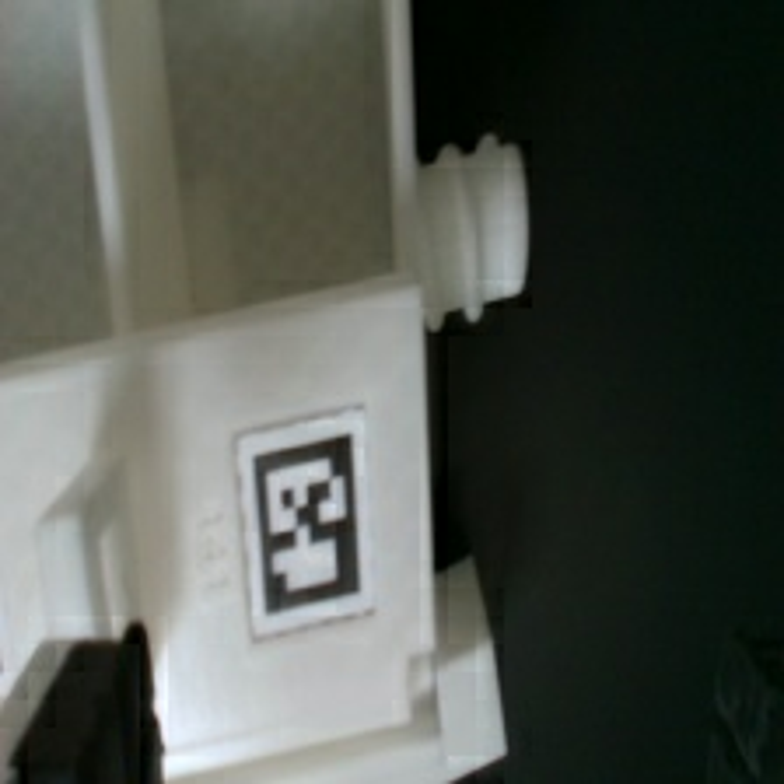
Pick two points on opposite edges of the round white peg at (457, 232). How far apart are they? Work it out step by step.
True size ≈ 2.5 cm
Edges: (418, 232), (526, 232)
Size in pixels = 526 − 418 = 108 px
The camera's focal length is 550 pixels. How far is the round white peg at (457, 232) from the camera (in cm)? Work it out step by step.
Distance = focal length × true size ÷ size in pixels = 550 × 2.5 ÷ 108 = 12.7 cm
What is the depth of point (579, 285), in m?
0.17
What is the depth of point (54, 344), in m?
0.16
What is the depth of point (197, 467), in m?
0.11
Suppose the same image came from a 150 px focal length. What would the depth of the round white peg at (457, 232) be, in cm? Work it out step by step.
Distance = focal length × true size ÷ size in pixels = 150 × 2.5 ÷ 108 = 3.5 cm
